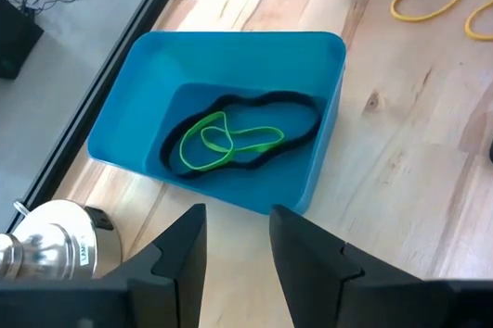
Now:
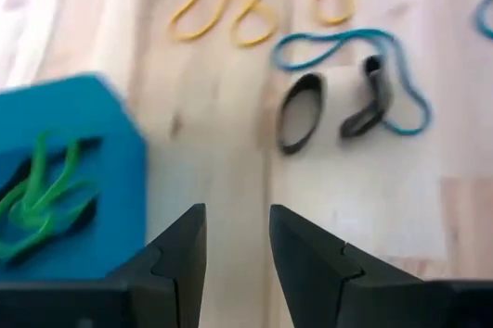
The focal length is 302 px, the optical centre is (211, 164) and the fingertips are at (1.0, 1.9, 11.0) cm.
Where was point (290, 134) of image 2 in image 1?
out of view
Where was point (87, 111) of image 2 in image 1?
[303, 67]
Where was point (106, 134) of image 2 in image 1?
[308, 94]
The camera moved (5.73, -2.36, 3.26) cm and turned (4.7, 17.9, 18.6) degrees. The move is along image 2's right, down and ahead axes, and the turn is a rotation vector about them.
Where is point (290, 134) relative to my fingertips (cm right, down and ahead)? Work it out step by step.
Same point in image 1: out of view, so can't triangulate
Depth by eye ≈ 20.7 cm
Right of the camera = (x − centre x) × depth ÷ focal length = (290 − 211) × 20.7 ÷ 302 = 5.4 cm
Down from the camera = (y − centre y) × depth ÷ focal length = (134 − 164) × 20.7 ÷ 302 = -2.1 cm
Offset = (right, down, depth) − fingertips = (5.4, -2.1, 20.7) − (1.0, 1.9, 11.0) = (4.4, -4.0, 9.7) cm
Would the fingertips close on that exact spot? no
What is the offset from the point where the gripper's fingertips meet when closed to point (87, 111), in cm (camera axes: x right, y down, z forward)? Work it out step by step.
Same point in image 1: (303, 67)
Lens distortion: small
With the camera's turn undone = (303, 67) rotated by (-4.7, -17.9, -18.6) degrees = (177, 88)
Parallax in x = 177 − 87 = 90 px
Pixels from centre = 177 − 211 = -34 px
Depth = (focal length × move right − pixels from centre × move ahead) ÷ parallax = (302 × 5.73 − (-34) × 3.26) ÷ 90 = (1730.46 − (-110.84)) ÷ 90 = 1841.3 ÷ 90 = 20.5 cm
Right of the camera = (x − centre x) × depth ÷ focal length = (87 − 211) × 20.5 ÷ 302 = -8.4 cm
Down from the camera = (y − centre y) × depth ÷ focal length = (111 − 164) × 20.5 ÷ 302 = -3.6 cm
Offset = (right, down, depth) − fingertips = (-8.4, -3.6, 20.5) − (1.0, 1.9, 11.0) = (-9.4, -5.5, 9.5) cm
Would the fingertips close on that exact spot? no
